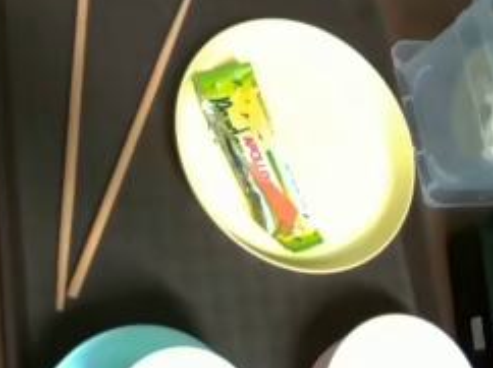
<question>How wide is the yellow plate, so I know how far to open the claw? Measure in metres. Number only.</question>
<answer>0.188</answer>
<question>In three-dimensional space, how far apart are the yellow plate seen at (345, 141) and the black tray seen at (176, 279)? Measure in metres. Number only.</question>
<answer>0.173</answer>
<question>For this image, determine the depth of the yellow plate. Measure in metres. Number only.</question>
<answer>0.493</answer>
